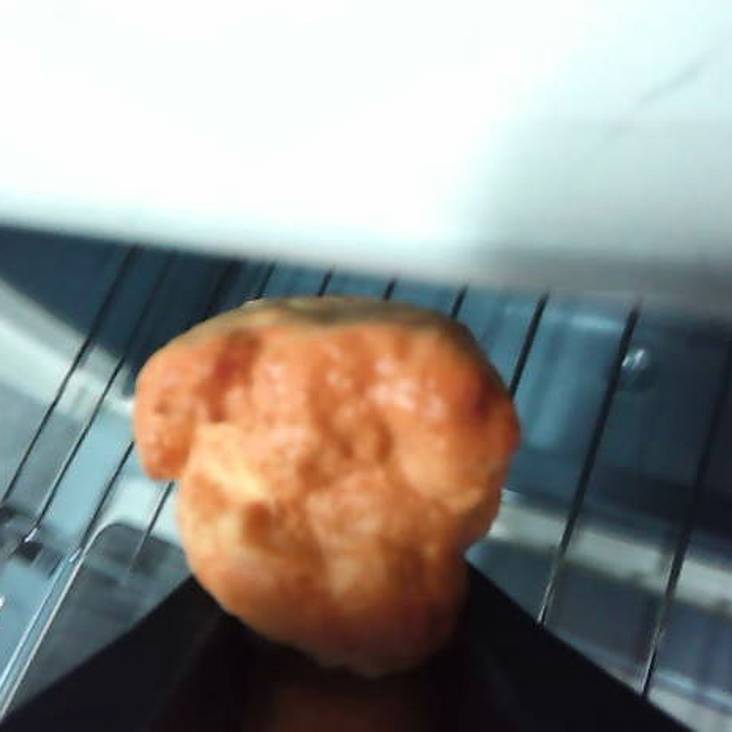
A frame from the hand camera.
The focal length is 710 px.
What's the z-distance of the bread from the camera? I'd estimate 7.9 centimeters.
How wide is the bread where the fingers would close on it? Just about 4.5 centimeters.
